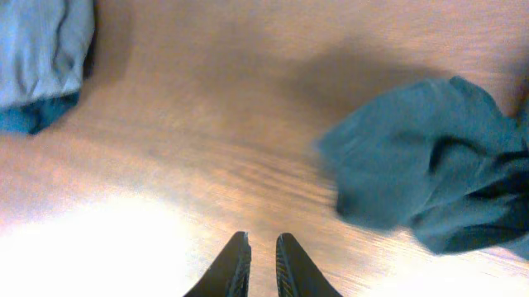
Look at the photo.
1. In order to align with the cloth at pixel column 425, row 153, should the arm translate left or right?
Looks like right.
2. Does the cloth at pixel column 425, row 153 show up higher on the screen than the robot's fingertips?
Yes.
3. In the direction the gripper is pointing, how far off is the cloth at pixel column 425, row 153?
Roughly 7.3 inches ahead of the tips.
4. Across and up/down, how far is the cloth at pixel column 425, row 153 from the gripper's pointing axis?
The gripper should go 6.8 inches right and 2.1 inches down.
